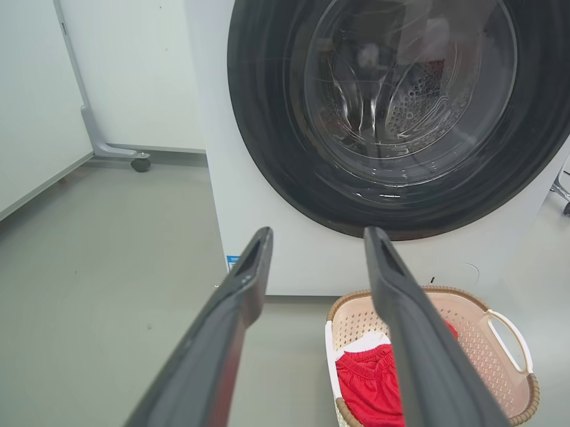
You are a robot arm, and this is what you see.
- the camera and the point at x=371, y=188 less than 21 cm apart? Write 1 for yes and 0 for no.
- 0
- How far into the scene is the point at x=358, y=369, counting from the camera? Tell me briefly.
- 45.6 cm or so.
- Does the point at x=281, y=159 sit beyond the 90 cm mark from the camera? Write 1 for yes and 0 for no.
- 0
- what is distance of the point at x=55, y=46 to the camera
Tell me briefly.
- Depth: 107.5 cm.
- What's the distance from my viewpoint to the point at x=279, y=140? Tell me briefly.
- 43.0 cm or so.
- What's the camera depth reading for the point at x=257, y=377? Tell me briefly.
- Its depth is about 52.4 cm.
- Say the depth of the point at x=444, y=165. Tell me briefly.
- Roughly 46.0 cm from the viewpoint.
